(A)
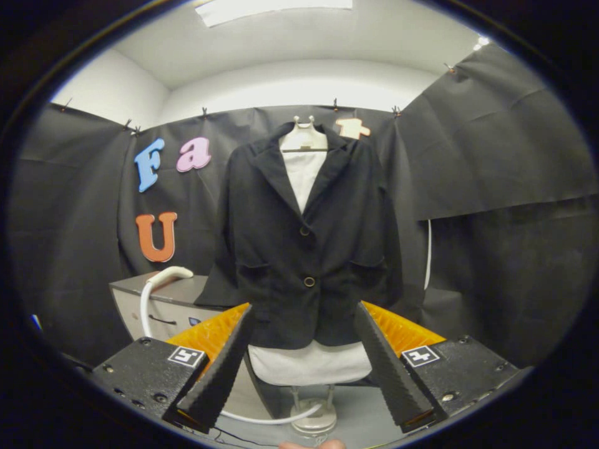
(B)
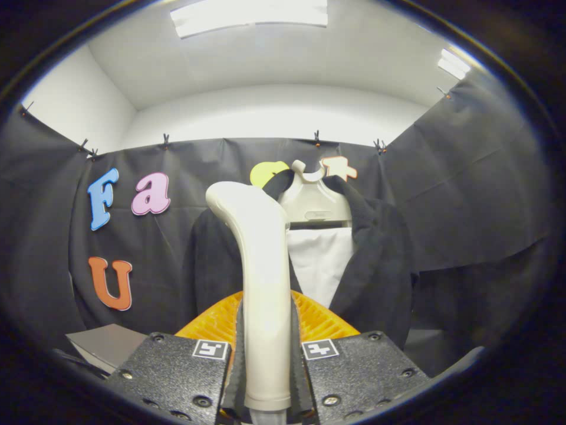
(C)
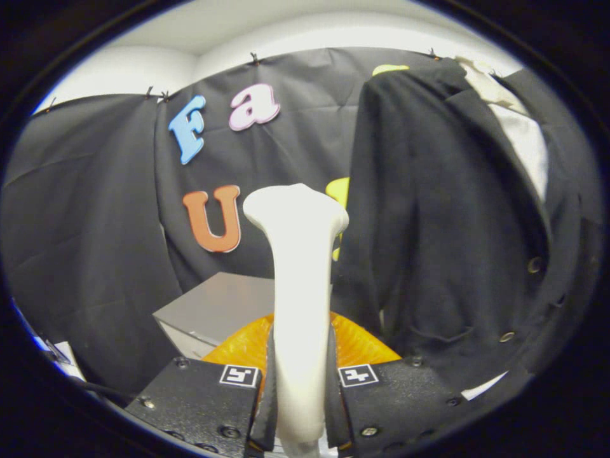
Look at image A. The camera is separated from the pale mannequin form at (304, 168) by forty-eight centimetres.
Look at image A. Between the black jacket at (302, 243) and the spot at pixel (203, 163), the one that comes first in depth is the black jacket at (302, 243).
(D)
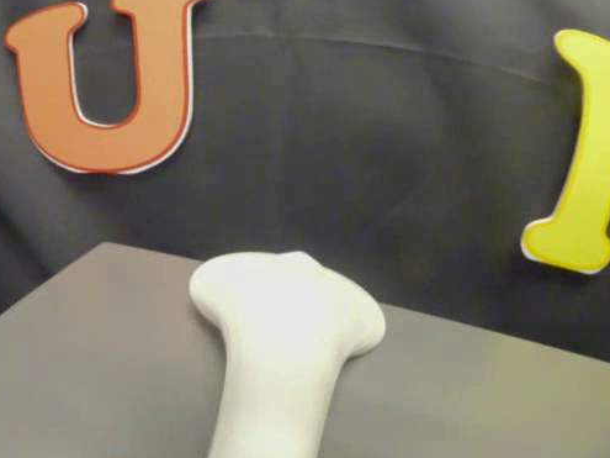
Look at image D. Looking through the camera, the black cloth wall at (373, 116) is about thirty-eight centimetres away.
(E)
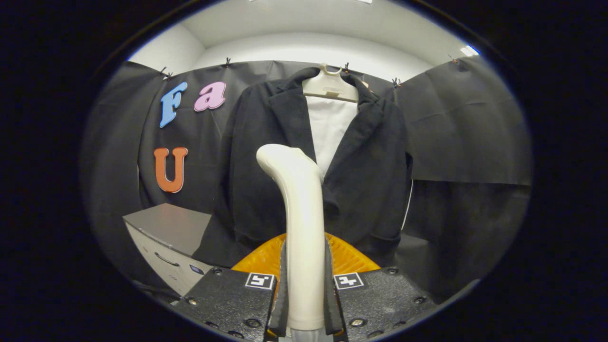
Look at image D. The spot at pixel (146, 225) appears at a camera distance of forty-seven centimetres.
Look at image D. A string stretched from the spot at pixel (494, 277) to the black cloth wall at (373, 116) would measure twenty-four centimetres.
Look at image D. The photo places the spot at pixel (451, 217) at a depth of forty centimetres.
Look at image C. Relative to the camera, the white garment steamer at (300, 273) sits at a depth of eleven centimetres.
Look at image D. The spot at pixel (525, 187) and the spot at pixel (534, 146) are five centimetres apart.
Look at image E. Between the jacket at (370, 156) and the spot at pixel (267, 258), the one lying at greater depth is the jacket at (370, 156).
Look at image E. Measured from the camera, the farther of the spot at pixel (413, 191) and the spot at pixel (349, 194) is the spot at pixel (413, 191).
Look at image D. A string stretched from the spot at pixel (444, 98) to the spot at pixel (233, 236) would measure twenty-nine centimetres.
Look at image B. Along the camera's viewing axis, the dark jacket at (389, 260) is twenty-six centimetres out.
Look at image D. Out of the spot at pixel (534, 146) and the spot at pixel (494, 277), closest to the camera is the spot at pixel (534, 146).
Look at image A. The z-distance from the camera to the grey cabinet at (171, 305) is forty centimetres.
